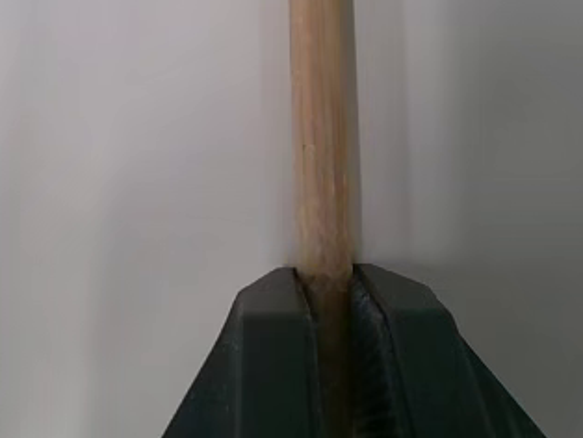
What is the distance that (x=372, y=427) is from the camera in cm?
7.6

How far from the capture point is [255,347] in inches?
2.78

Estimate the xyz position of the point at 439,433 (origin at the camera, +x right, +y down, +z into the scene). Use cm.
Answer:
(1.3, 1.9, 6.4)

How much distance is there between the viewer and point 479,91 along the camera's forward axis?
10.5cm

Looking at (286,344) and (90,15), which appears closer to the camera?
(286,344)

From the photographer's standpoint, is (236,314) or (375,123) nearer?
(236,314)

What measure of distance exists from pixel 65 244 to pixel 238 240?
2.5 cm

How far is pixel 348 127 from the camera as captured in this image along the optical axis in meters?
0.103

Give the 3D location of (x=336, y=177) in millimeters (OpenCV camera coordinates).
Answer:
(6, -6, 99)

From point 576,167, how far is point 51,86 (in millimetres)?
78

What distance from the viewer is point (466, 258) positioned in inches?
3.88

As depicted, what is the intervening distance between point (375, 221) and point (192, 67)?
36 mm

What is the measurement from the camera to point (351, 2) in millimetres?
106

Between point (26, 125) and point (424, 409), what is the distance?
75mm

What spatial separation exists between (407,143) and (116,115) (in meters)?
0.043

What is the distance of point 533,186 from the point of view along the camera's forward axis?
10.1cm

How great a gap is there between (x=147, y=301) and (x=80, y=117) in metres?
0.030

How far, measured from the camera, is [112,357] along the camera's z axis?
0.327ft

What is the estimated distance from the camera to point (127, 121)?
10.8 centimetres

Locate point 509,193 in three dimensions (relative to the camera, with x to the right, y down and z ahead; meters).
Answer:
(0.029, -0.003, 0.101)

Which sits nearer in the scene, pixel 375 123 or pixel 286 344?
pixel 286 344
